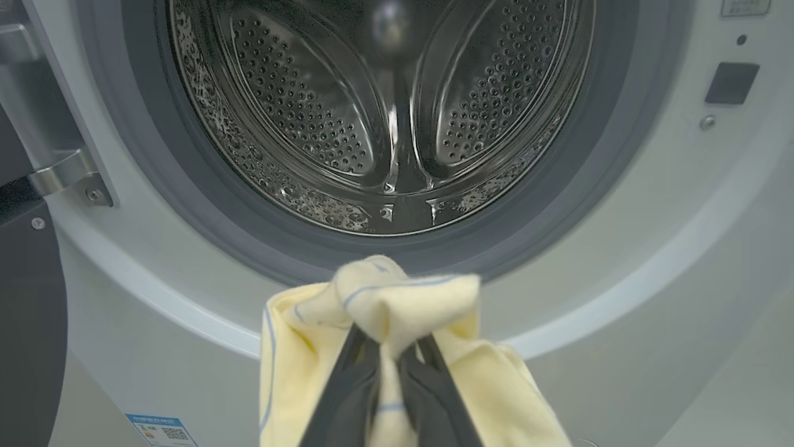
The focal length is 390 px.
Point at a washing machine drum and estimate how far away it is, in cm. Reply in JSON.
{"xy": [353, 124], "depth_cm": 61.0}
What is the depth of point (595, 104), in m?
0.25
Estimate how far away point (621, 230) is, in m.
0.28
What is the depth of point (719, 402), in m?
0.57
